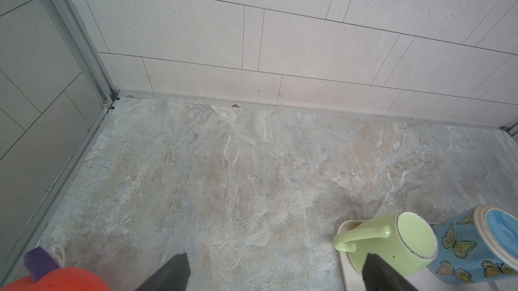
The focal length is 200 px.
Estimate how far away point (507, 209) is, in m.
0.449
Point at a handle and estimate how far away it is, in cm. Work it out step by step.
Position in the image: (343, 241)
Endpoints: (334, 247), (390, 228)
Apparent span = √((390 − 334)² + (247 − 228)²) = 59 px
Physical span ≈ 8.8 cm
Depth = focal length × physical span / apparent span = 200 × 8.8 / 59 = 29.8 cm
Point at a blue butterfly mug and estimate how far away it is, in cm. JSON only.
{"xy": [490, 250], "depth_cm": 25.1}
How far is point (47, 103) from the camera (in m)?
0.341
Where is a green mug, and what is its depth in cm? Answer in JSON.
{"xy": [397, 235], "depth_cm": 24.8}
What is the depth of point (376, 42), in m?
0.439
